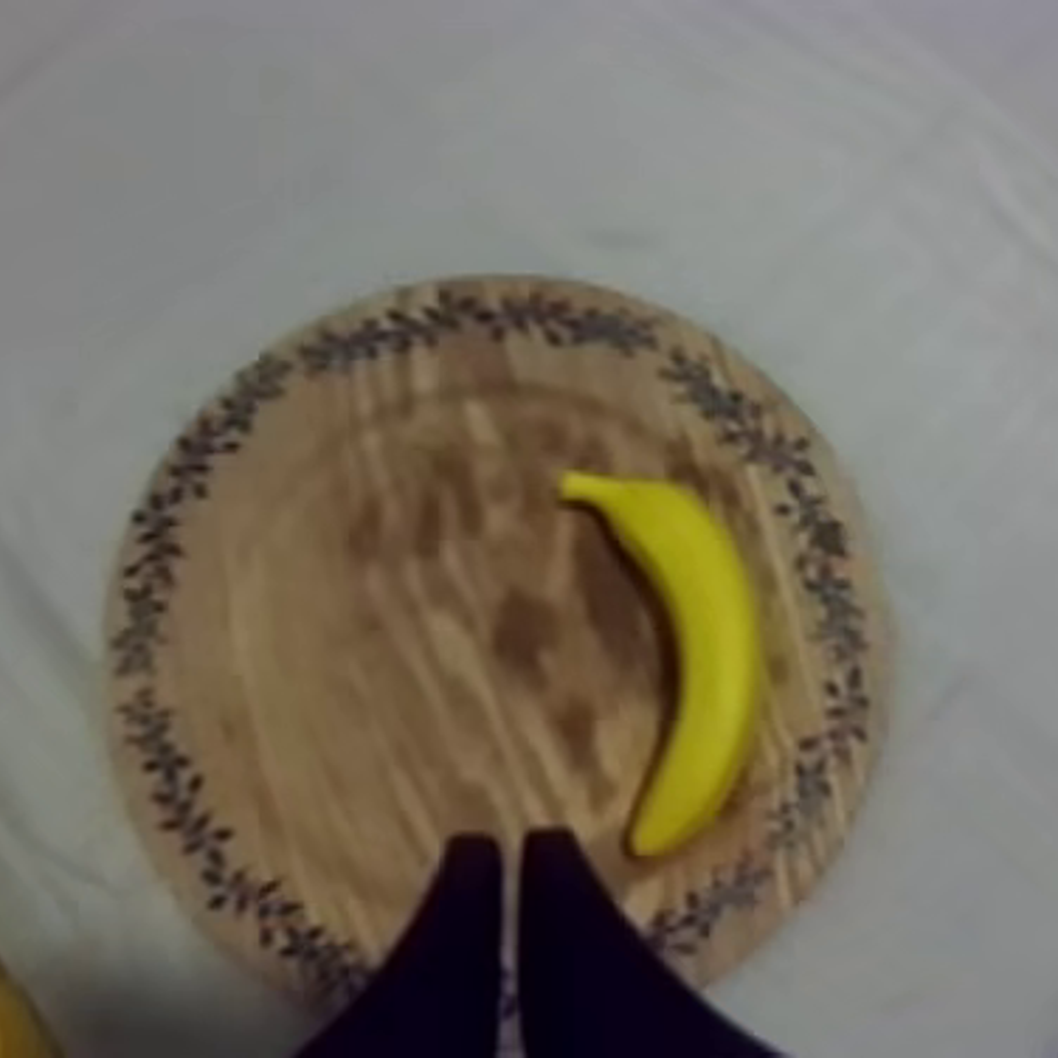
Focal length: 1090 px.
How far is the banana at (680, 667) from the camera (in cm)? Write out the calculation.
Actual size ≈ 14.2 cm
Opposite edges: (646, 480), (710, 823)
Size in the image = √((710 - 646)² + (823 - 480)²) = 349 px
Depth = focal length · actual size / size in the image = 1090 · 14.2 / 349 = 44.3 cm
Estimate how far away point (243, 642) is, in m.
0.458
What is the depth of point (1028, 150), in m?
0.495
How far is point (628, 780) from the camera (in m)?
0.430
